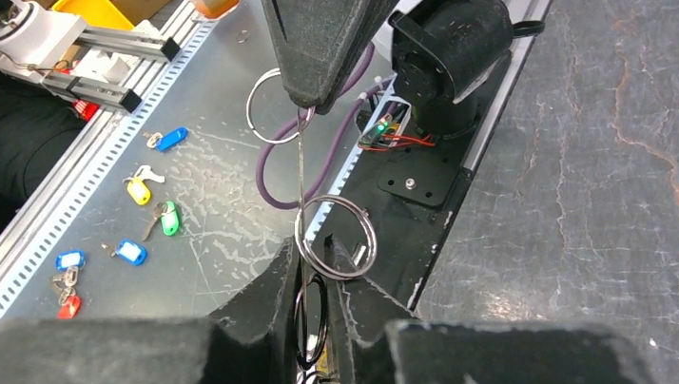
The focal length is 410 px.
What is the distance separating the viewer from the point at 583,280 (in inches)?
12.94

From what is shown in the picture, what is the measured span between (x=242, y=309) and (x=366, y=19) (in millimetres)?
89

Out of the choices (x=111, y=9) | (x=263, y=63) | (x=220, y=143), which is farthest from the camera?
(x=111, y=9)

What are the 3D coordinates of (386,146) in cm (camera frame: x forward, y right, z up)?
(43.3, 4.8, 4.7)

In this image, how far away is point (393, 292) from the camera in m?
0.368

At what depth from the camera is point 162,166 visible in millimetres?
536

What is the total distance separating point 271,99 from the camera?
20.93 inches

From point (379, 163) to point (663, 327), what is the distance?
10.31 inches

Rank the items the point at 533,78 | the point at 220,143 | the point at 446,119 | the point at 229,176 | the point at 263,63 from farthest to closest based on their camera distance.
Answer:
the point at 263,63 > the point at 220,143 > the point at 229,176 > the point at 533,78 > the point at 446,119

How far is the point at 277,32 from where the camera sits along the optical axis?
122mm

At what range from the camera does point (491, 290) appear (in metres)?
0.346

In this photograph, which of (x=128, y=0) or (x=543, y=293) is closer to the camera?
(x=543, y=293)

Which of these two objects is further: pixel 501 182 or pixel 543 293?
pixel 501 182

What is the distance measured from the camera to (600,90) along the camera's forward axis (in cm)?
40.1

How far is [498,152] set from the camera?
15.89 inches

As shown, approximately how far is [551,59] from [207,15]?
49.3 cm

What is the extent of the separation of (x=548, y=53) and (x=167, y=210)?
45.9cm

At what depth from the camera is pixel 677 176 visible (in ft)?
1.131

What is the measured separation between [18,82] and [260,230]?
672mm

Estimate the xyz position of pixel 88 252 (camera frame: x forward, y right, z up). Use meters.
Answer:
(0.506, -0.321, -0.077)

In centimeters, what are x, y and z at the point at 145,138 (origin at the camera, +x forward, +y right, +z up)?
(57.5, -27.8, 7.7)

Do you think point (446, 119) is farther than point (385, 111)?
No

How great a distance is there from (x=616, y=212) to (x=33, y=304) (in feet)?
2.112
